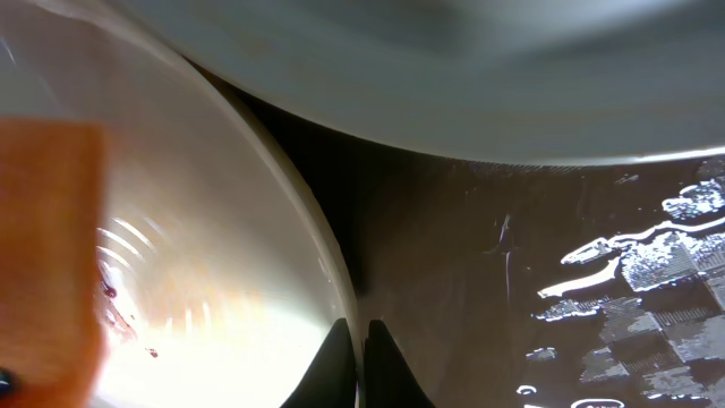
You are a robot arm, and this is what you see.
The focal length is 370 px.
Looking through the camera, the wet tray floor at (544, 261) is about 8.6 cm away.
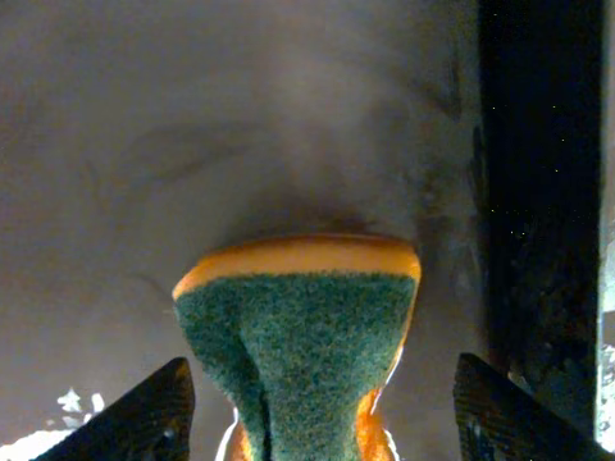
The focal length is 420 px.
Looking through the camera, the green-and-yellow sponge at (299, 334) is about 9.7 cm away.
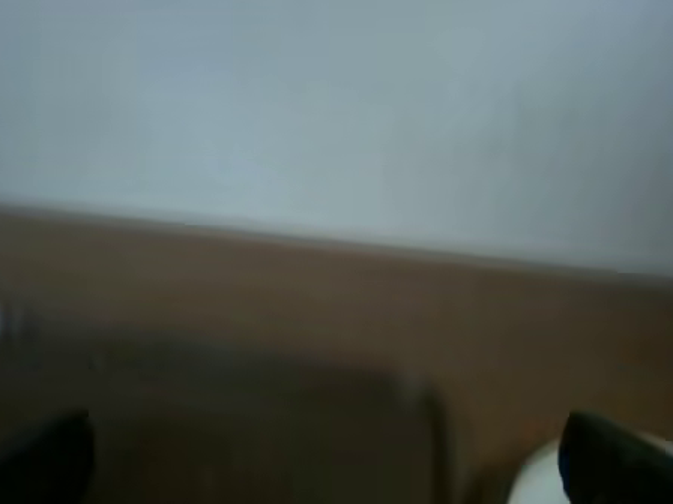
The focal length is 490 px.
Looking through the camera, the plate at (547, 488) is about 29.0 cm away.
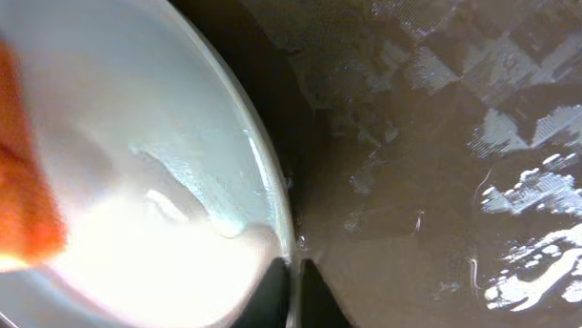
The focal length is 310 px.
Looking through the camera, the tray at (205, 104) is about 10.1 cm away.
